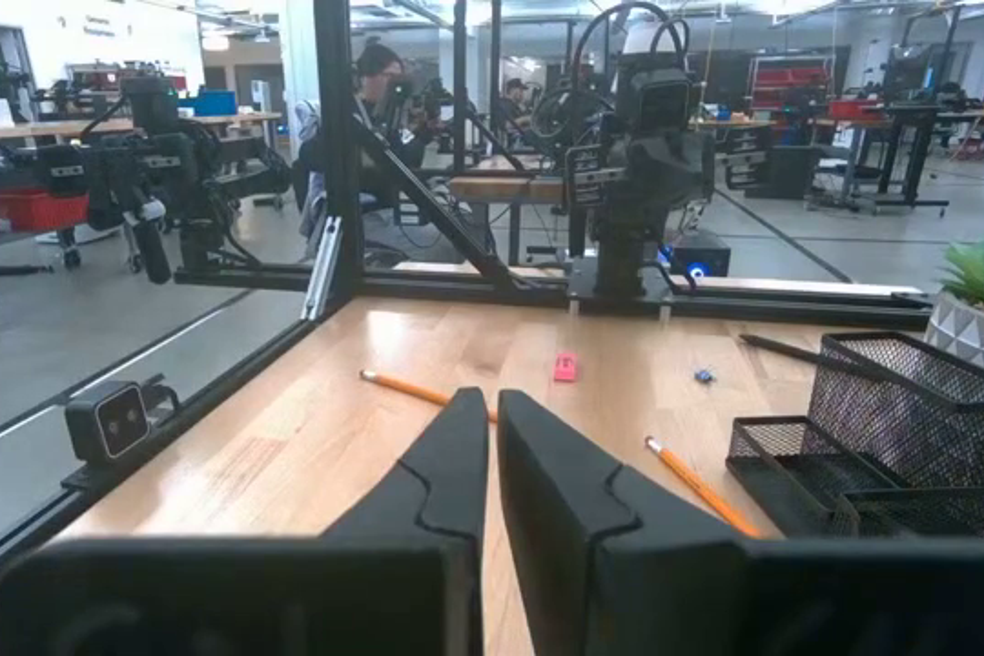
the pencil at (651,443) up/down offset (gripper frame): 18 cm down
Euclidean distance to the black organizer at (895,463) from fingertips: 36 cm
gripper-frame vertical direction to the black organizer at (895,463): down
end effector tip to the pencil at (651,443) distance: 37 cm
